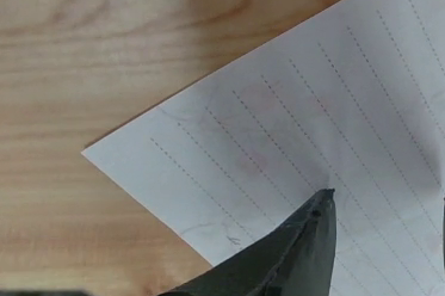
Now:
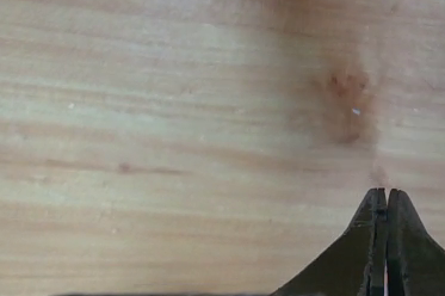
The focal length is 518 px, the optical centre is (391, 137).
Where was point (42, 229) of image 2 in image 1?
out of view
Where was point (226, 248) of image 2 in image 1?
out of view
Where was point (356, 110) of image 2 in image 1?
out of view
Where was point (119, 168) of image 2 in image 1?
out of view
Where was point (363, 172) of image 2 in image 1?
out of view
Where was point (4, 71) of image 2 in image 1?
out of view
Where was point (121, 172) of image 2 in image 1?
out of view
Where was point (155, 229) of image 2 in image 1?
out of view
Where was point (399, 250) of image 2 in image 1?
on the gripper
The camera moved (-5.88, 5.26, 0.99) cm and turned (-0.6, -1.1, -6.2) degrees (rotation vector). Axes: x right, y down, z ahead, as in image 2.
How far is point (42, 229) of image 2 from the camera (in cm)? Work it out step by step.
Match in image 1: out of view, so can't triangulate
Estimated depth ≈ 16.0 cm
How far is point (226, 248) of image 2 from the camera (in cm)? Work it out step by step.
Match in image 1: out of view, so can't triangulate
Estimated depth ≈ 17.6 cm
